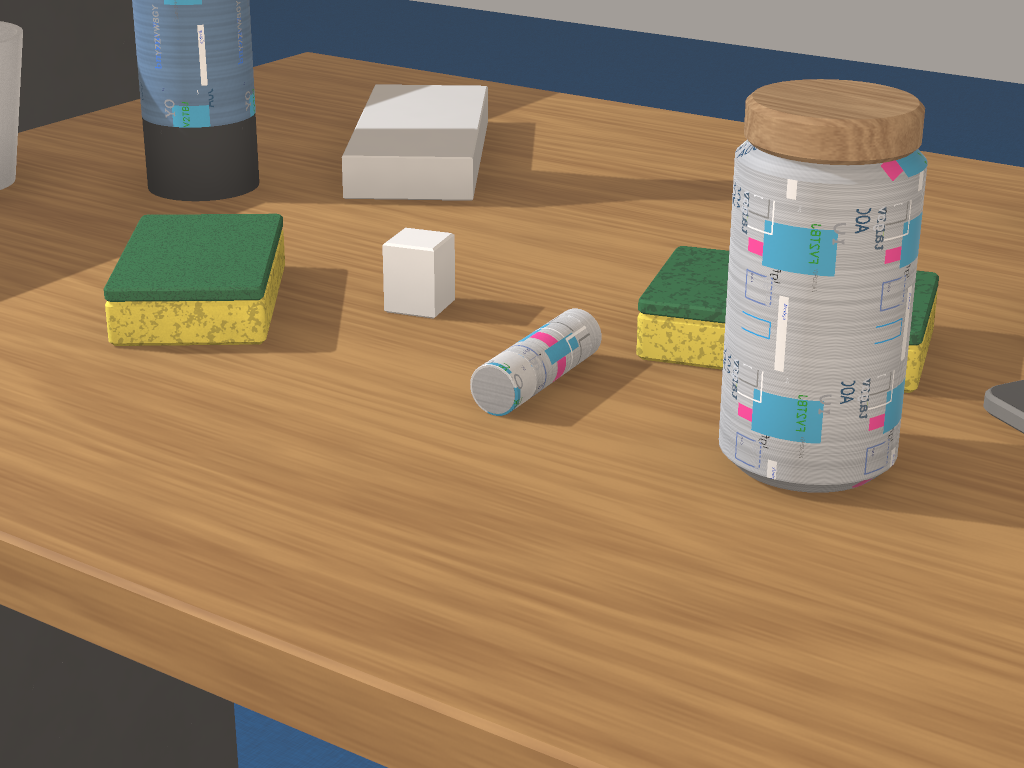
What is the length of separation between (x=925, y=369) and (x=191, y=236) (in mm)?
327

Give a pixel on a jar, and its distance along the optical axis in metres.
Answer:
(821, 282), 0.564 metres

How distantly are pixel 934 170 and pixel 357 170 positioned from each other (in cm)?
32.6

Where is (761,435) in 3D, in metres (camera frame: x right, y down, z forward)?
(0.086, 0.018, 0.594)

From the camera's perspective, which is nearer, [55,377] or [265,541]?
[265,541]

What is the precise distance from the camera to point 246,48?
0.90m

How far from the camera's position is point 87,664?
1.38 metres

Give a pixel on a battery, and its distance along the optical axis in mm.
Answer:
[535,362], 663 mm

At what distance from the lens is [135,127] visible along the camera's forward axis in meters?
1.05

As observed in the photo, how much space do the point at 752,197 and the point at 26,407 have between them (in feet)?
0.96

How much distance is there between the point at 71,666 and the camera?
136.9 centimetres

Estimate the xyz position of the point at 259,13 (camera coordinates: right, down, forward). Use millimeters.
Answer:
(-891, -1307, 6063)

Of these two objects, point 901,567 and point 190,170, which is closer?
point 901,567

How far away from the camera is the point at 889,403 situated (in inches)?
23.27

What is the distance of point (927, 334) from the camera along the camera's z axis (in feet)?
2.30

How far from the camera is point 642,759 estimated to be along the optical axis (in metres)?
0.46

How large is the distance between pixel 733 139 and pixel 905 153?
1.561 feet

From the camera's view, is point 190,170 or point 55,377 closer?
point 55,377

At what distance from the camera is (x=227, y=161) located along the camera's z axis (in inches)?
35.70
